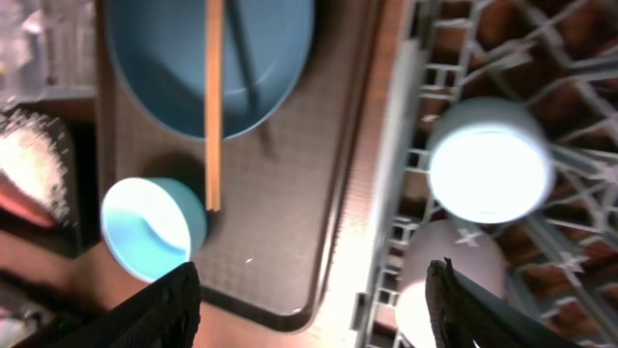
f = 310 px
Were the blue plate at (155, 27) exchanged with an item placed at the very middle of the picture, in which direction, left or right, would the item be carried? Answer: Left.
Would swinging the camera left bring the blue plate at (155, 27) closer to the middle of the image? Answer: Yes.
